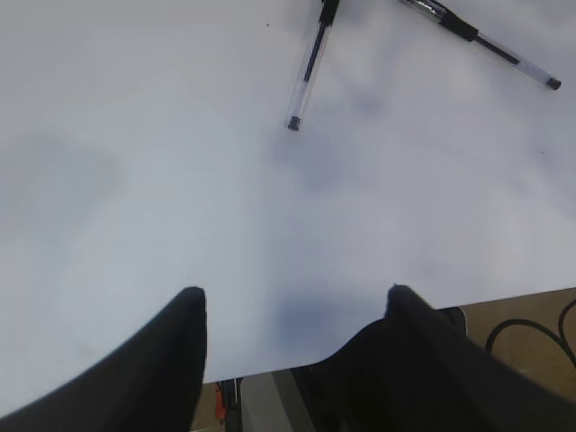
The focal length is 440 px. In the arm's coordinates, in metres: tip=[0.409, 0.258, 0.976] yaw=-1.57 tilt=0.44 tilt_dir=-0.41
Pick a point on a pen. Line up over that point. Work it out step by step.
Pen: at (453, 22)
Going straight down, the gripper lands at: (240, 254)
Gap right in the picture ≈ 0.161 m
Gap up in the picture ≈ 0.179 m
Picture right, in the arm's axes = (cos(yaw), sin(yaw)) = (cos(-1.57), sin(-1.57)) = (0.001, -1.000)
Picture up, in the arm's axes = (-sin(yaw), cos(yaw)) = (1.000, 0.001)
Move = gap right · picture right + gap up · picture up = 0.161 · (0.001, -1.000) + 0.179 · (1.000, 0.001) = (0.179, -0.161) m
Goal = tip + move = (0.409, 0.258) + (0.179, -0.161) = (0.588, 0.097) m
Distance to move = √(0.179² + (-0.161)²) = 0.241 m
Lined up before the move (within 0.02 m)? 0.241 ≥ 0.02, so no
